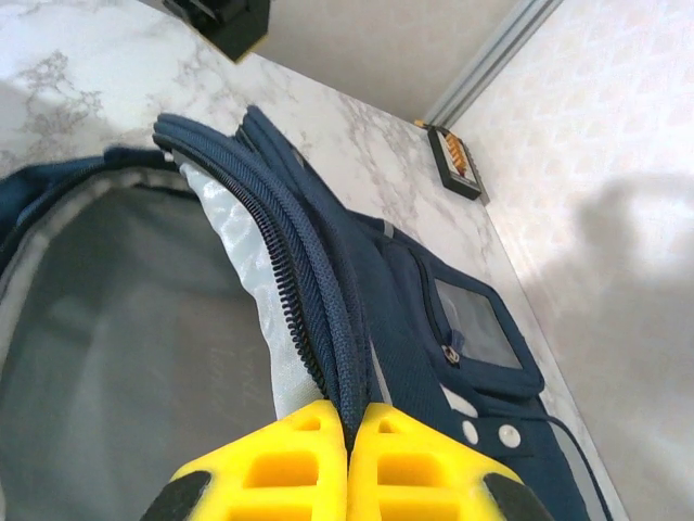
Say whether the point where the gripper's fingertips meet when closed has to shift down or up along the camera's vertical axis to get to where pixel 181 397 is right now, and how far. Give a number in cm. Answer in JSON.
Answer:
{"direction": "down", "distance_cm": 3.7}

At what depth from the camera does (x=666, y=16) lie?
0.505 metres

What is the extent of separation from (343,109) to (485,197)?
0.269 metres

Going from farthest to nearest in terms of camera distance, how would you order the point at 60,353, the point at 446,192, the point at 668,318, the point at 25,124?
the point at 446,192 → the point at 668,318 → the point at 25,124 → the point at 60,353

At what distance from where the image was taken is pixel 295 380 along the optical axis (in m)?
0.097

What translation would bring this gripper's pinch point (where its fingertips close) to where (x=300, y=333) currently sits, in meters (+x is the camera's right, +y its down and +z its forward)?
(-0.011, -0.020, 0.003)

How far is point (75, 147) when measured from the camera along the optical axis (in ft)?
1.145

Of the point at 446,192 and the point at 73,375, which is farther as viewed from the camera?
the point at 446,192

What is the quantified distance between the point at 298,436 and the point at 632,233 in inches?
21.26

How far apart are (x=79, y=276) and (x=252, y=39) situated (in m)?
0.205

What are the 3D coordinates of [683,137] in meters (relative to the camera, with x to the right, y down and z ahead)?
(0.369, -0.139, 0.463)

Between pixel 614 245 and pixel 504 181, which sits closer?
pixel 614 245

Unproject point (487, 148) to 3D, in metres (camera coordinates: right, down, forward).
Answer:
(0.238, -0.196, 0.721)

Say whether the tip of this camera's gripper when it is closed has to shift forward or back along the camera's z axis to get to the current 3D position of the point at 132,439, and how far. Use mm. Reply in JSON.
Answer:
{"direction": "forward", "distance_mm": 114}

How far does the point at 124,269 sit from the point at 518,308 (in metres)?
0.486

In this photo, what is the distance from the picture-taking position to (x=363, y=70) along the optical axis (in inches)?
28.39

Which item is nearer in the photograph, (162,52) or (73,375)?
(73,375)

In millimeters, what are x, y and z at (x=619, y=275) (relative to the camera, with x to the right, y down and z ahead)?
(318, 13, 493)

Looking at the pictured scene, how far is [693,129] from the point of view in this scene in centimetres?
45.6

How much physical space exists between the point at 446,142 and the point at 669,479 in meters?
0.535

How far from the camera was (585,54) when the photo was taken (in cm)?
59.1

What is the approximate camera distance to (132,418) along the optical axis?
0.696 ft

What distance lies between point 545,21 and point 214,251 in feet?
2.185

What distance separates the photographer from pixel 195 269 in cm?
27.6

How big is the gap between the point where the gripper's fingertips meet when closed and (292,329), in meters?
0.025

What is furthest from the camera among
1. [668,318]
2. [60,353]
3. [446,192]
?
[446,192]

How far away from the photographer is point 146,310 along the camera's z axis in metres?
0.248
